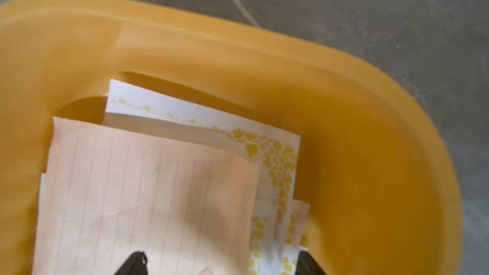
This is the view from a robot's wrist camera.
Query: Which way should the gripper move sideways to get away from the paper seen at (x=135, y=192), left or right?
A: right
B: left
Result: A
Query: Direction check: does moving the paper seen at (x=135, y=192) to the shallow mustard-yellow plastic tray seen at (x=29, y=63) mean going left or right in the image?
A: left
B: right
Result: A
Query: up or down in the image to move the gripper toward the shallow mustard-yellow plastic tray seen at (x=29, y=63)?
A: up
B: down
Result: A
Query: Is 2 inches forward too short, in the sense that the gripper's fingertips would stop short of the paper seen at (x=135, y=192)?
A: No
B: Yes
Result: A
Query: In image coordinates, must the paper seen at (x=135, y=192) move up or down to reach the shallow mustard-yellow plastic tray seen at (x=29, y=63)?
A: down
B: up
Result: B
